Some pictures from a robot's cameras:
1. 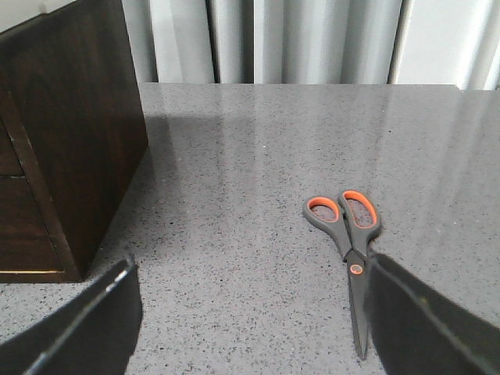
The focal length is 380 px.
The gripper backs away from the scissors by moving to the left.
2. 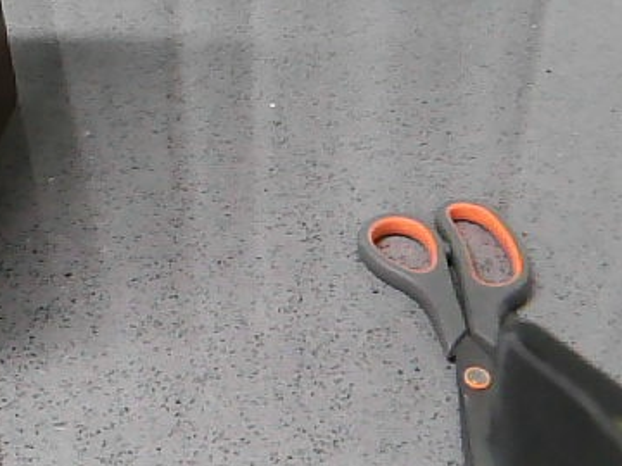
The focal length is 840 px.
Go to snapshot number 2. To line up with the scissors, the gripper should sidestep right.
